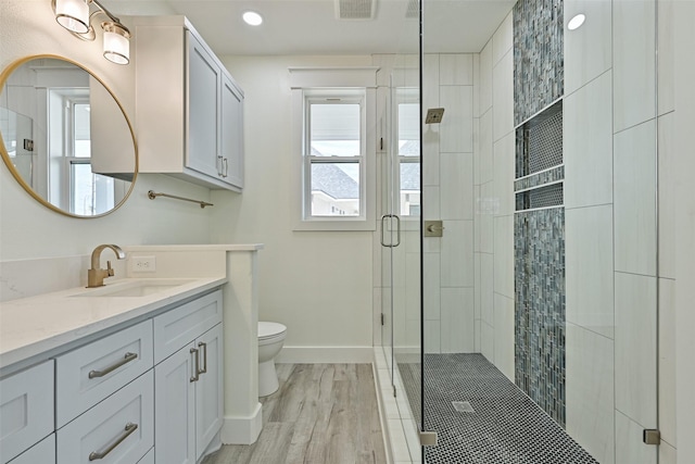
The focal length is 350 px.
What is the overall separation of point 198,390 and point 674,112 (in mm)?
1994

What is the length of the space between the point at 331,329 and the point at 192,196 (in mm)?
1543

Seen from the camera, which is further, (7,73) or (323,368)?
(323,368)

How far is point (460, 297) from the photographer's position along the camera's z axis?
2223 millimetres

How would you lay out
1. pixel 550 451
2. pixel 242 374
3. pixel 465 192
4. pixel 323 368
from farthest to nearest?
pixel 323 368 > pixel 465 192 > pixel 242 374 > pixel 550 451

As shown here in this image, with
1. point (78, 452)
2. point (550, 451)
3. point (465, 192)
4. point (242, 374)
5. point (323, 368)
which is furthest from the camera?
point (323, 368)

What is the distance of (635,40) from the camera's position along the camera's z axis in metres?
1.22

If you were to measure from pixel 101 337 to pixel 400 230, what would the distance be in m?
1.41

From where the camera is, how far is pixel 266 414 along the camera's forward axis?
6.68 ft

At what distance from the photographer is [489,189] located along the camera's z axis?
2.22 metres

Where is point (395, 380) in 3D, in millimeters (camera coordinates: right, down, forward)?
(275, 846, 1968)

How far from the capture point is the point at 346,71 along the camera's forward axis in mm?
2895

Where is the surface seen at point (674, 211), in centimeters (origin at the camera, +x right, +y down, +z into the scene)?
(102, -6, 108)

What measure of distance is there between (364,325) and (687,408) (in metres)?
2.11

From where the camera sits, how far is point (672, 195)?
109 cm

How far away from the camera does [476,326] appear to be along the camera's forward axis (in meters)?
2.24

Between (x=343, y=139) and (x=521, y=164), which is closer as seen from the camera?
(x=521, y=164)

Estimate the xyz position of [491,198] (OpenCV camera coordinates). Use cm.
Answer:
(92, -22, 222)

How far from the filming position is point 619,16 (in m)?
1.29

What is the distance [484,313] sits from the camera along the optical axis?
2236 millimetres

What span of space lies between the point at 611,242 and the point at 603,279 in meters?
0.16

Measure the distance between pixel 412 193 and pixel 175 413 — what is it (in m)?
1.30

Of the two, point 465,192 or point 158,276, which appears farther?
point 465,192
